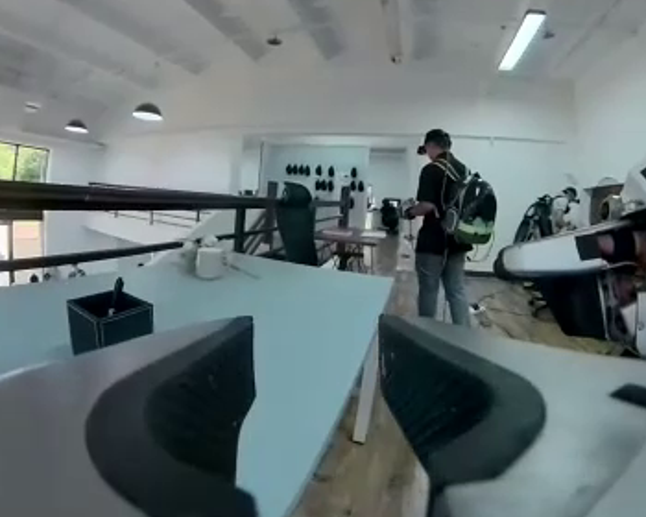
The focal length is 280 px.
**Question:** please estimate depth for the holder at (109, 320)
A rough figure will do. Don't use digits.
**Answer:** Thirty-two centimetres

**Question:** From where the camera is, is the surface at (203, 23) the more distant one compared to the surface at (351, 76)? Return a boolean.
**Answer:** False

**Question:** The surface at (395, 191) — depth? A rough figure will do. Don't use digits.
**Answer:** Six hundred nine centimetres

**Question:** Quick one: the surface at (102, 56) nearer the lens than the surface at (80, 311)? Return a boolean.
**Answer:** False

**Question:** Does the camera see the surface at (499, 288) at a greater distance than the surface at (403, 255)? Return a boolean.
**Answer:** False

**Question:** Distance, the surface at (203, 23) to the surface at (102, 56)? A rough figure will do. Don't use digits.
**Answer:** Two hundred thirty-three centimetres

